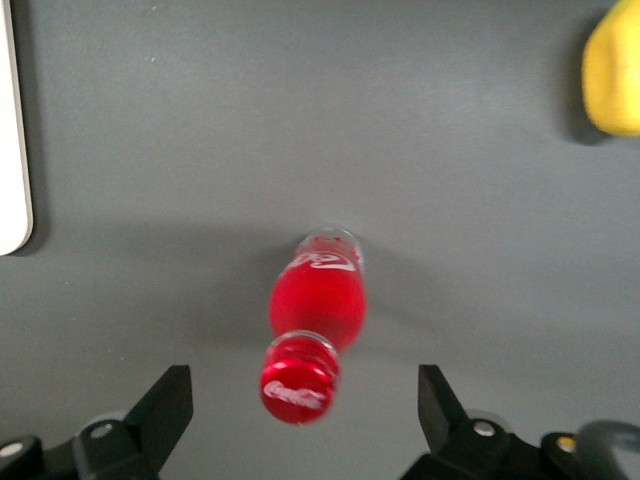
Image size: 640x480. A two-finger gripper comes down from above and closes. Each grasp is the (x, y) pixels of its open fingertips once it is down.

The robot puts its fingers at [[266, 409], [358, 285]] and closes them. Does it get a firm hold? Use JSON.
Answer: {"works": true}

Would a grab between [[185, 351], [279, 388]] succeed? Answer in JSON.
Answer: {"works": false, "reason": "finger_hits_object"}

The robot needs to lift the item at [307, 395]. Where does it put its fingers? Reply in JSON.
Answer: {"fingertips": [[247, 335], [365, 361]]}

